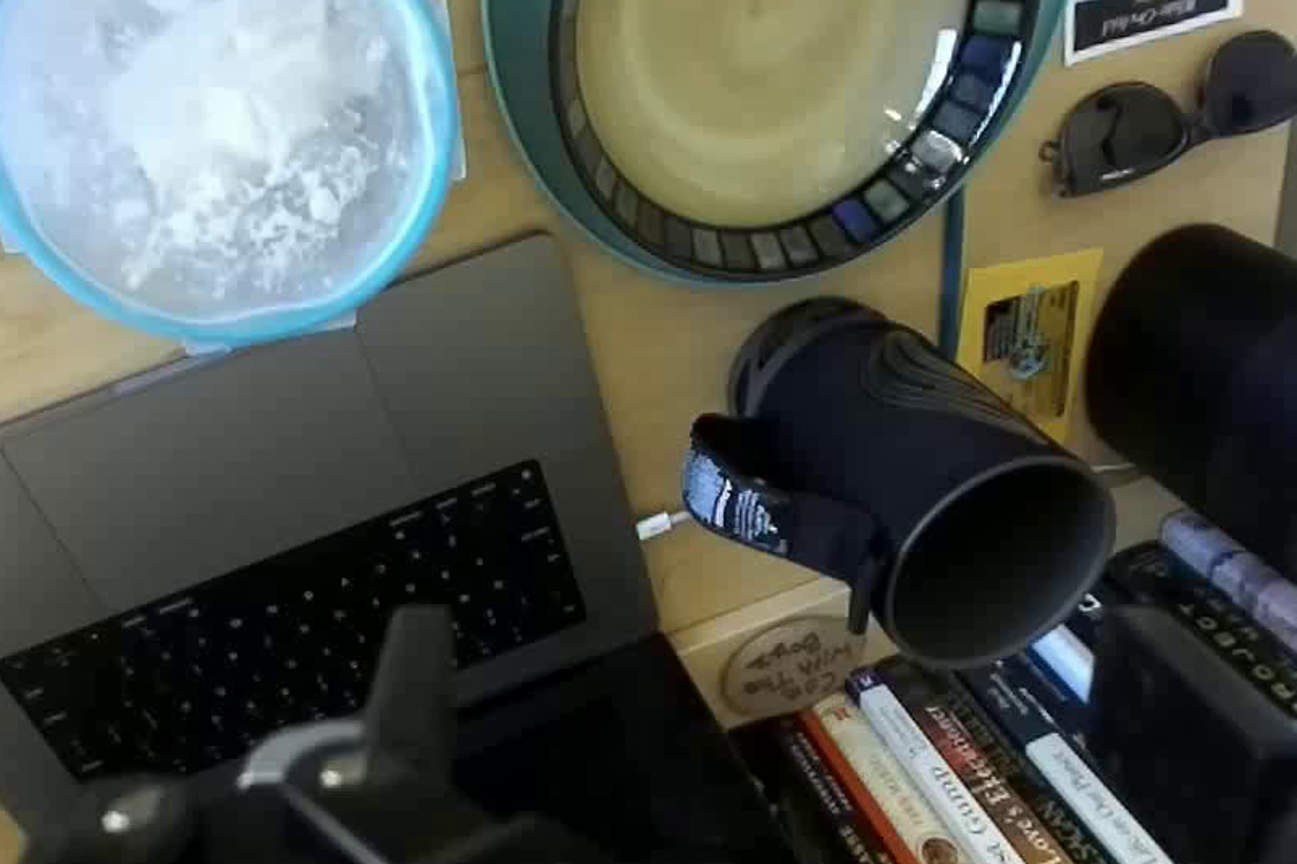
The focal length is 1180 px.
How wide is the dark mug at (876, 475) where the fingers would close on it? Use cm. 10.3 cm, roughly.
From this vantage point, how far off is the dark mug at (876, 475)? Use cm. Roughly 47.1 cm from the viewpoint.
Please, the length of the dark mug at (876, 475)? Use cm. close to 18.6 cm
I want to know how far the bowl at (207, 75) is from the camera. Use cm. 40.3 cm, roughly.
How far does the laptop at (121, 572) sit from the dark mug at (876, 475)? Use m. approx 0.340 m
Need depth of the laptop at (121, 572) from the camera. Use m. Estimated at 0.550 m.
